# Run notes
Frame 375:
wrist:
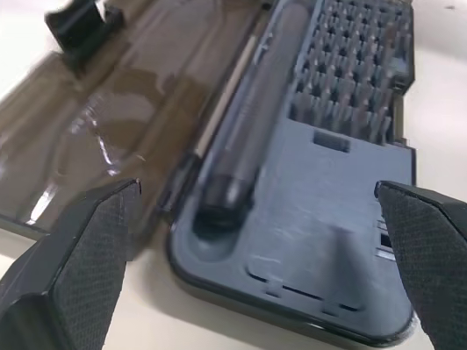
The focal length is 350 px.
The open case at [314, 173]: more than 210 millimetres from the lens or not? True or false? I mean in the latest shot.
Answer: false
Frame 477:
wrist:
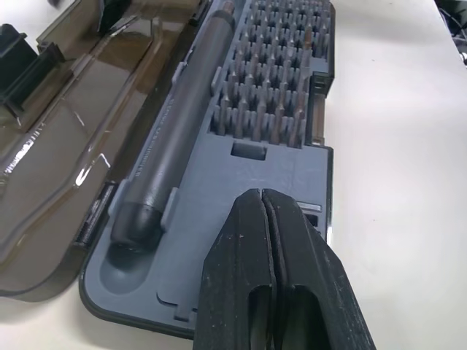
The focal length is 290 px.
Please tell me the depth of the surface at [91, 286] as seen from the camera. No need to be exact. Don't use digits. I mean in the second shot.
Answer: eighty-eight millimetres
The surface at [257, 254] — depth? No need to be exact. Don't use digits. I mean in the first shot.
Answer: one hundred eight millimetres
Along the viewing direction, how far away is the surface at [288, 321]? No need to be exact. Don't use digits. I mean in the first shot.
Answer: one hundred two millimetres
